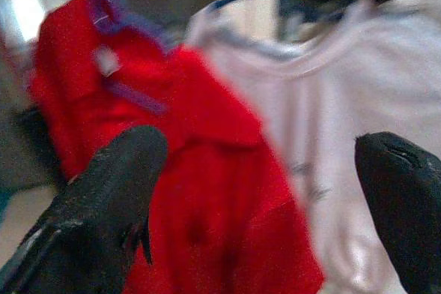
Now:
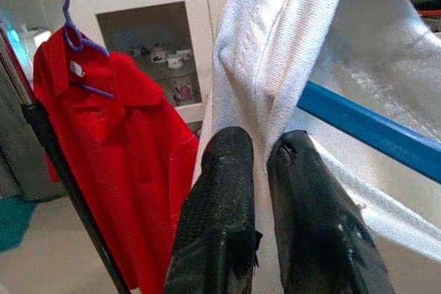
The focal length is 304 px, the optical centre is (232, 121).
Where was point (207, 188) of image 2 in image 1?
on the gripper
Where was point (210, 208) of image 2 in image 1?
on the gripper
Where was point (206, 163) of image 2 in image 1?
on the gripper
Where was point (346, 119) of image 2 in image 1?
out of view
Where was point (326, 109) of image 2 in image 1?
out of view
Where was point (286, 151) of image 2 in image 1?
on the gripper
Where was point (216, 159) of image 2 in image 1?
on the gripper
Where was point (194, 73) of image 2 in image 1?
hidden
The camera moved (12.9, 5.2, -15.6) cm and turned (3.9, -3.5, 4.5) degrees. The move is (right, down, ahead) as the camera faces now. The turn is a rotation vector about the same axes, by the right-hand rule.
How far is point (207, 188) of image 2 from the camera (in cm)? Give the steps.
Match in image 1: it moves with the camera, so can't triangulate
Estimated depth ≈ 6.7 cm
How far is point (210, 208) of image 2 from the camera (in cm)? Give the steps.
Match in image 1: it moves with the camera, so can't triangulate
Estimated depth ≈ 6.2 cm
